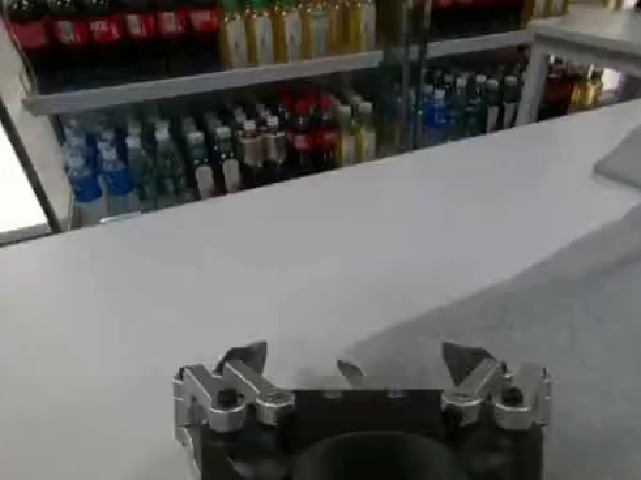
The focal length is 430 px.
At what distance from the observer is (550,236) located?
346 mm

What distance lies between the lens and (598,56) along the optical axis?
1.03m

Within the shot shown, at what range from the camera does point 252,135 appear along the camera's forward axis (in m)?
1.18

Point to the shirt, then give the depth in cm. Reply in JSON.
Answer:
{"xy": [592, 300], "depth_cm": 28.3}

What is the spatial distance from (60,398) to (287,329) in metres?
0.13

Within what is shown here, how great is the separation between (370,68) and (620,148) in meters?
0.90

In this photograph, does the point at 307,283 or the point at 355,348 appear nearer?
the point at 355,348

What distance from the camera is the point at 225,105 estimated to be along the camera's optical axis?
4.257 feet

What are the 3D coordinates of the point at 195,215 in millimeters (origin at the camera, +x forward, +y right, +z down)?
(394, -114, -22)

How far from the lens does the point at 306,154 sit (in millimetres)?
1259

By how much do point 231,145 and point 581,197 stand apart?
3.096 ft

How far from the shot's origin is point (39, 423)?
8.99 inches

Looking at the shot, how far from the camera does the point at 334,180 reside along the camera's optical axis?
441 millimetres

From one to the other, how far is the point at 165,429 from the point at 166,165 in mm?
1002

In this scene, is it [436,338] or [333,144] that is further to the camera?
[333,144]

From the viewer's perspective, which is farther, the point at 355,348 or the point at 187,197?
the point at 187,197

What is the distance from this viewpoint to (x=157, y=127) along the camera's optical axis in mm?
1144

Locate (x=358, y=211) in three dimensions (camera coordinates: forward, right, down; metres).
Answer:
(0.389, 0.034, -0.025)
